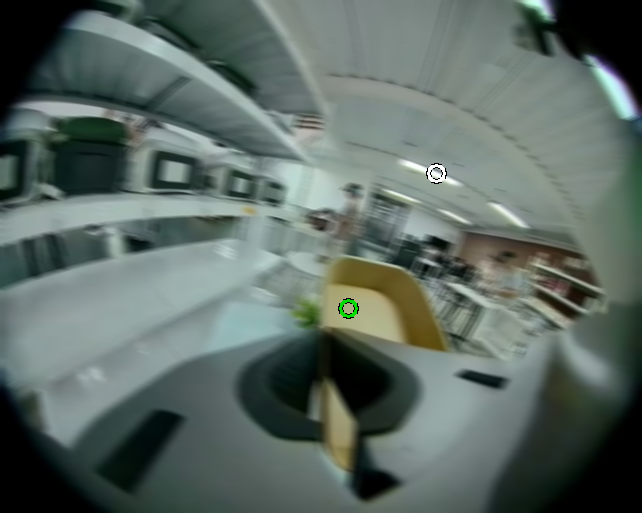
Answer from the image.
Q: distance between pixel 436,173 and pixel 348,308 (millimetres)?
3349 mm
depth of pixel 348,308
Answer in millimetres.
142 mm
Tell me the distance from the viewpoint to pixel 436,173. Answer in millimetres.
2201 mm
